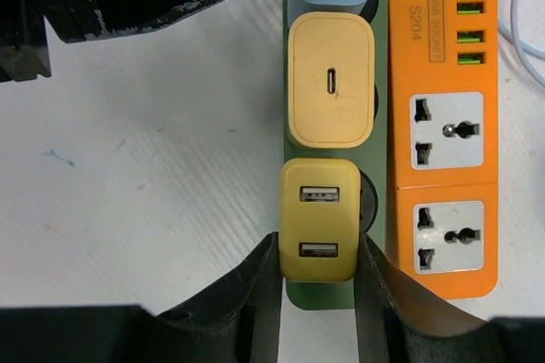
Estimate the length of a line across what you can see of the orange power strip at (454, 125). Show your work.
Physical size ≈ 5.0 cm
Edge pixels: (390, 125), (497, 125)
Size in pixels = 497 − 390 = 107 px
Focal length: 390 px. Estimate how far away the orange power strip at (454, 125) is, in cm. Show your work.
Distance = focal length × physical size ÷ size in pixels = 390 × 5.0 ÷ 107 = 18.2 cm
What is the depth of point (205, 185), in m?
0.20
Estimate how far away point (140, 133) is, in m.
0.20
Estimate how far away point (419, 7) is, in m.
0.17
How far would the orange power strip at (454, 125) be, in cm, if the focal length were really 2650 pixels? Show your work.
Distance = focal length × physical size ÷ size in pixels = 2650 × 5.0 ÷ 107 = 123.8 cm
